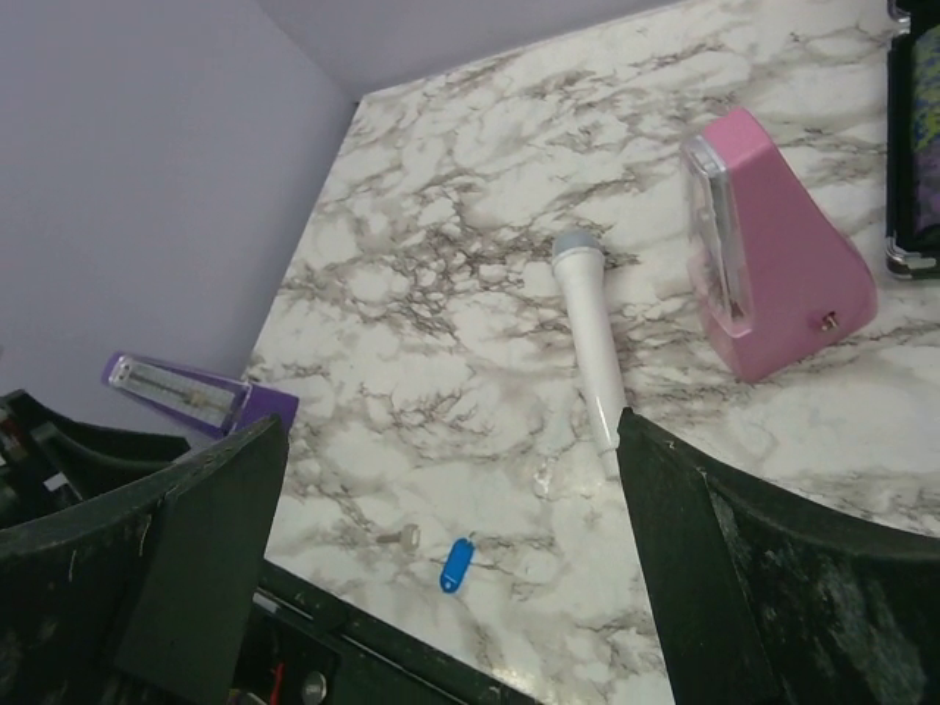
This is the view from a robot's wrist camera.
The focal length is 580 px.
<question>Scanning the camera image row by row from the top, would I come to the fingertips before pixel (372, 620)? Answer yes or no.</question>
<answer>Yes.</answer>
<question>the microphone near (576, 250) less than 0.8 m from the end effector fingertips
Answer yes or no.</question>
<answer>Yes.</answer>
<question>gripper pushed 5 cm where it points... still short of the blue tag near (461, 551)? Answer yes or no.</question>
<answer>Yes.</answer>
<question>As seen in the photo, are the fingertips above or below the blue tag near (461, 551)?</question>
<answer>Above.</answer>
